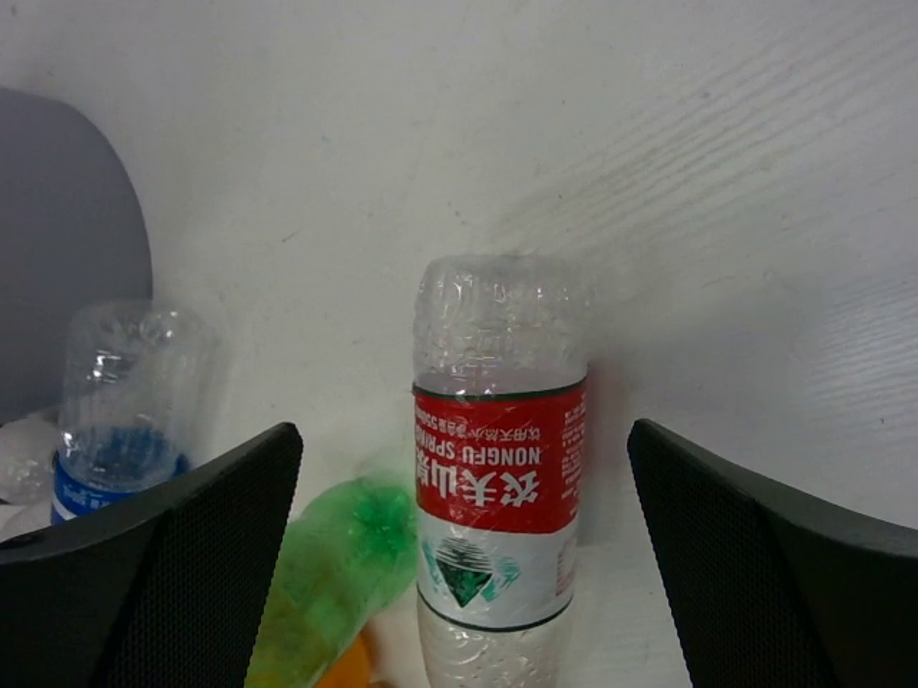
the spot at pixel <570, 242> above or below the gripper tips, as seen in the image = above
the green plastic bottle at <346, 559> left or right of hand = left
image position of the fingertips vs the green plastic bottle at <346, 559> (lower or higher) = higher
